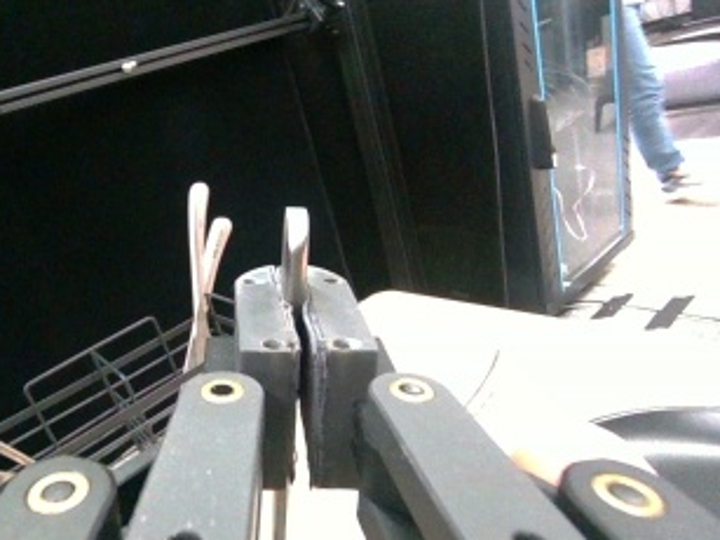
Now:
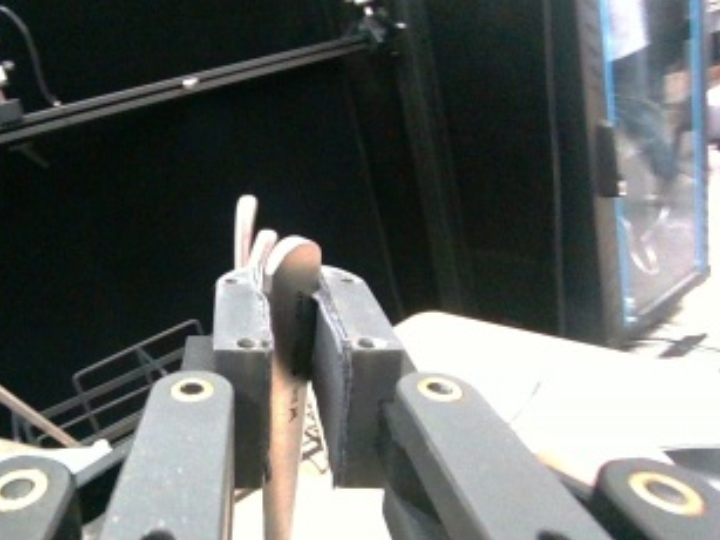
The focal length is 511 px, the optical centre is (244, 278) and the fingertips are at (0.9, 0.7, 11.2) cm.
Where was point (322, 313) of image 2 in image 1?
[303, 313]
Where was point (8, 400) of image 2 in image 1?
out of view
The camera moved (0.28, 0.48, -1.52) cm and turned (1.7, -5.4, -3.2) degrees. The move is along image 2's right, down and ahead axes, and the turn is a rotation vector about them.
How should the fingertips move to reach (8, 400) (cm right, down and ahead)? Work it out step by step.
Match in image 1: out of view, so can't triangulate
Depth: about 31.5 cm
Right of the camera = (x - centre x) * depth / focal length = (8 - 244) * 31.5 / 511 = -14.5 cm
Down from the camera = (y - centre y) * depth / focal length = (400 - 278) * 31.5 / 511 = 7.5 cm
From the fingertips = (right, down, depth) - fingertips = (-14.5, 7.5, 31.5) - (0.9, 0.7, 11.2) = (-15.4, 6.8, 20.3) cm
Between the fingers? no
